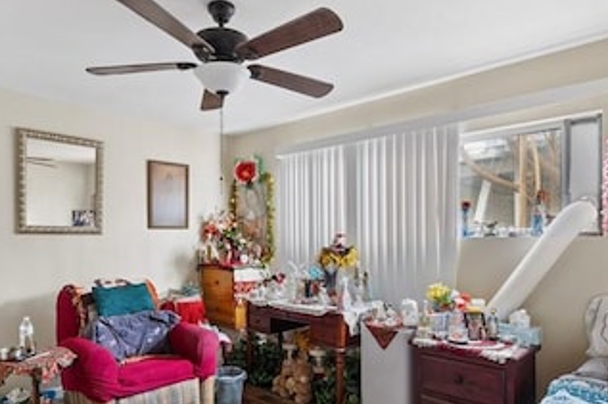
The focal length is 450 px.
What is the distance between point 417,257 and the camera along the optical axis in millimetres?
3421

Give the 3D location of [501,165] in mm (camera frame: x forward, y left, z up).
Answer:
(3197, -1348, 229)

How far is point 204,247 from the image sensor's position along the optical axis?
4.49 metres

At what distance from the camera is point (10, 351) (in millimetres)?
2428

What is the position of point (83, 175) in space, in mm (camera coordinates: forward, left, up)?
(3679, 1868, 206)

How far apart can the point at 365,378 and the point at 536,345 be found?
109cm

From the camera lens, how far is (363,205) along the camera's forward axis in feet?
12.4

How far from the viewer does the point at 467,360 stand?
2.57 meters

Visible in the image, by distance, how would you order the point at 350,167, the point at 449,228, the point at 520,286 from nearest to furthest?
1. the point at 520,286
2. the point at 449,228
3. the point at 350,167

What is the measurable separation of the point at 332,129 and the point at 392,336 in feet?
6.44

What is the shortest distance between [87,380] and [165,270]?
1.74 metres

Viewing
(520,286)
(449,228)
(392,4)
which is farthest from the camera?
(449,228)

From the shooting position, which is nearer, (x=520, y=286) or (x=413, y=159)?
(x=520, y=286)

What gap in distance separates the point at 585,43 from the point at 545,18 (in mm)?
509

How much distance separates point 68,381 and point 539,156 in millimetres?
3365

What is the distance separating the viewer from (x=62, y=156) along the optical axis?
3.56 meters

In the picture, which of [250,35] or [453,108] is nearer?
[250,35]

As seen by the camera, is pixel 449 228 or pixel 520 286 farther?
pixel 449 228

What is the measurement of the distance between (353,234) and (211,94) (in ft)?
6.39

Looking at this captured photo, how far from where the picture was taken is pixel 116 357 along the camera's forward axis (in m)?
2.84

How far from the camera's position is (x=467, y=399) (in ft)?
8.39

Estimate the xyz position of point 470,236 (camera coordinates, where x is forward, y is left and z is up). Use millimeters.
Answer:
(3214, -1163, -265)

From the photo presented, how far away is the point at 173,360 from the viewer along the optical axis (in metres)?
2.93
